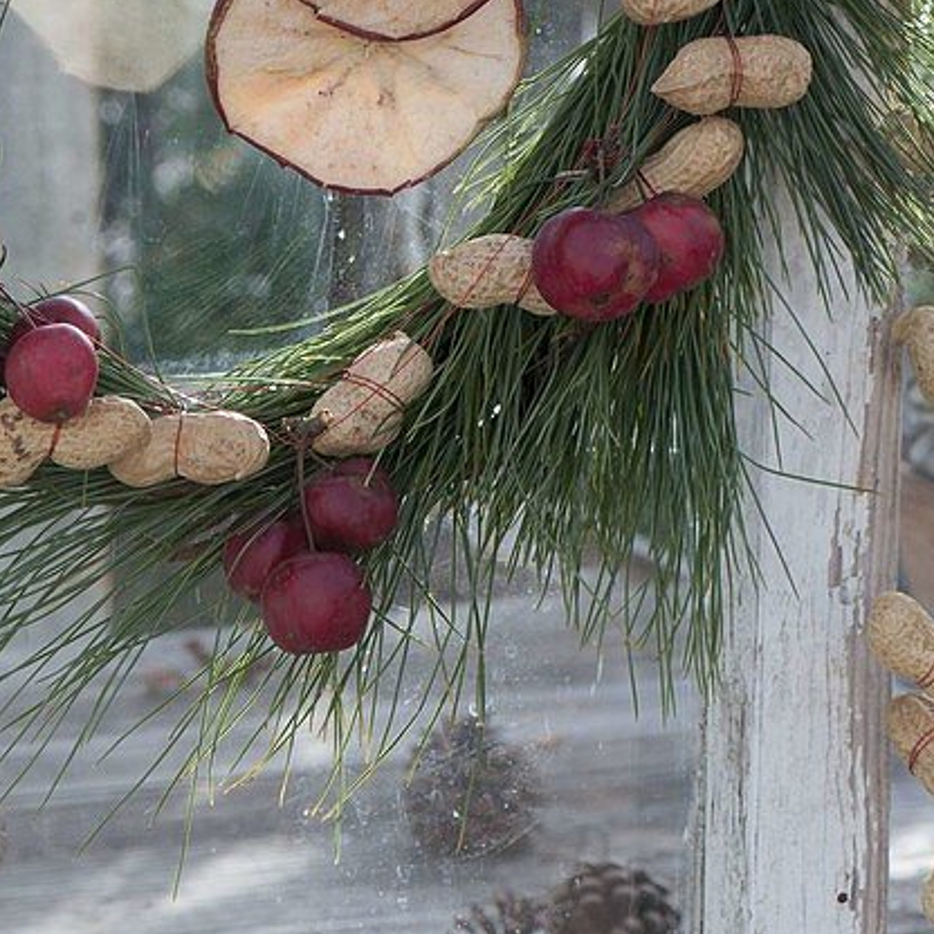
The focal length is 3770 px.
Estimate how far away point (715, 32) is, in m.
0.816
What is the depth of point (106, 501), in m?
0.794
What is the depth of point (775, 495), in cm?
86.9
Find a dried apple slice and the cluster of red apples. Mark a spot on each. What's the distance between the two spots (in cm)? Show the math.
Dried apple slice: at (355, 81), depth ≈ 80.9 cm
Cluster of red apples: at (625, 254), depth ≈ 76.9 cm
Gap in the image plane ≈ 6.4 cm
Depth gap = 80.9 - 76.9 = 4.0 cm
Distance = √(gap in the image plane² + depth gap²) = √(6.4² + 4.0²) = 7.5 cm
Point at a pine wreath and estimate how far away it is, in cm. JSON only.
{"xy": [472, 337], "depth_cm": 80.1}
